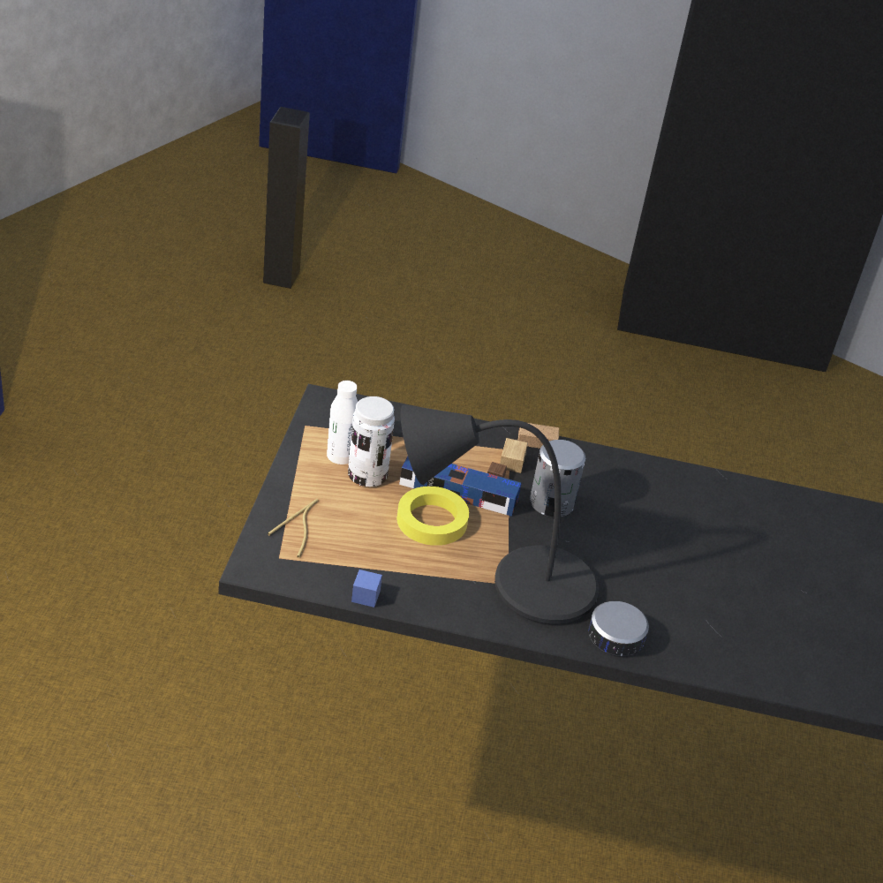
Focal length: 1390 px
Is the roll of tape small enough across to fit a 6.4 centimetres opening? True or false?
false
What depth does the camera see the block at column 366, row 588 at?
About 203 centimetres.
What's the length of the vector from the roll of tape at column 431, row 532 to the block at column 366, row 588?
I get 17 centimetres.
